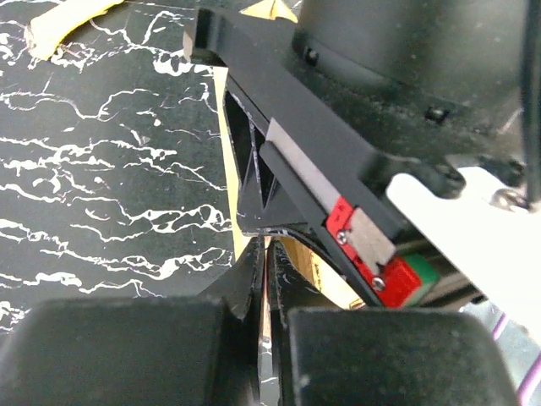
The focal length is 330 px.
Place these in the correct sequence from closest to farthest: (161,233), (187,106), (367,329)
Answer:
(367,329)
(187,106)
(161,233)

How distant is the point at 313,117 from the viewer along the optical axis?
64 mm

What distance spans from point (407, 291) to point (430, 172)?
19 millimetres

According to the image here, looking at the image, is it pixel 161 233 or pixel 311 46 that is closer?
pixel 311 46

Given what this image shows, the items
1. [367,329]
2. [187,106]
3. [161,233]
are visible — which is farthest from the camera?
[161,233]

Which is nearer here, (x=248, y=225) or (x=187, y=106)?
(x=248, y=225)

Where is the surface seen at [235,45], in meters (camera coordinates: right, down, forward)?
(-0.010, -0.043, 0.088)

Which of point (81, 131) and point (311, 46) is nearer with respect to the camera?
point (311, 46)

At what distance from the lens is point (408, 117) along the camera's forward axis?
0.211 feet

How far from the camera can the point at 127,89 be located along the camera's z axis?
33.6 centimetres

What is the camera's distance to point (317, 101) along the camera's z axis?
62mm

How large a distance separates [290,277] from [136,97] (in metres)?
0.31

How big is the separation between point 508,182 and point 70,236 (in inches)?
16.10

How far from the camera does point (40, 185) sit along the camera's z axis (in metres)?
0.36

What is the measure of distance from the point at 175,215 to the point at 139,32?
0.19 m

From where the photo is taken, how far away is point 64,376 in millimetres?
34

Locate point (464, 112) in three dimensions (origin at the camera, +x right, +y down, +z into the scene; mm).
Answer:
(37, -18, 63)

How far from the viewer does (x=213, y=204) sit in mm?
354

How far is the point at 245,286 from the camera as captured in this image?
91mm

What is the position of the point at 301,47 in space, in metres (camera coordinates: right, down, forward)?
(0.007, -0.038, 0.079)

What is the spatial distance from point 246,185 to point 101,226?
27.6 centimetres

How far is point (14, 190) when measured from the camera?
358 mm
